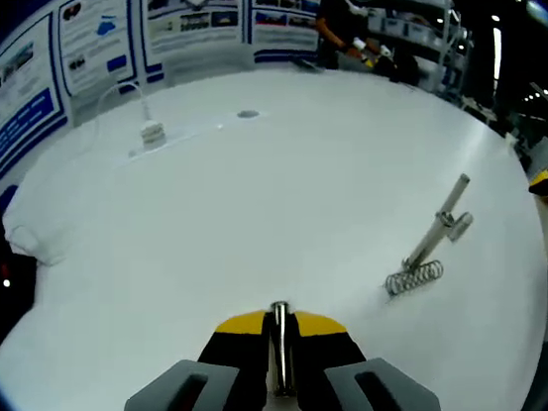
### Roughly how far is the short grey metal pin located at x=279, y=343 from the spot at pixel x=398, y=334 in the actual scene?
Close to 3 inches.

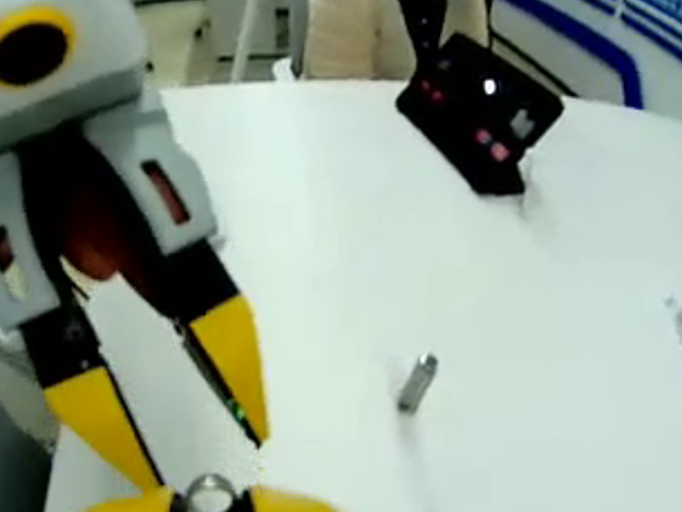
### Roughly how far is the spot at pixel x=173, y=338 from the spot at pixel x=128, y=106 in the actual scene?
Close to 9 inches.

